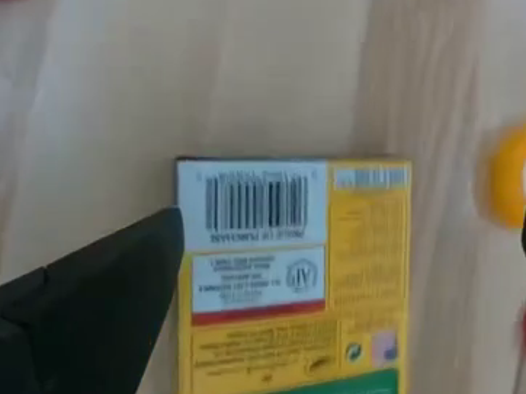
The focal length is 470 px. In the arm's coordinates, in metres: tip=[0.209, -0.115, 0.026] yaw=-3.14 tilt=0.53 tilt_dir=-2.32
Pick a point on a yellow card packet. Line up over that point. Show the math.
Yellow card packet: at (284, 287)
Spot straight below the gripper: (318, 215)
Error right in the picture ≈ -0.010 m
Error up in the picture ≈ -0.020 m
Picture right, in the arm's axes = (cos(yaw), sin(yaw)) = (cos(-3.14), sin(-3.14)) = (-1.000, -0.002)
Picture up, in the arm's axes = (-sin(yaw), cos(yaw)) = (0.002, -1.000)
Move = error right × picture right + error up × picture up = -0.010 × (-1.000, -0.002) + (-0.020) × (0.002, -1.000) = (0.010, 0.020) m
Target = tip + move = (0.209, -0.115) + (0.010, 0.020) = (0.219, -0.095) m
Distance to move = √(0.010² + 0.020²) = 0.022 m
Already lined up (within 0.02 m)? 0.022 ≥ 0.02, so no
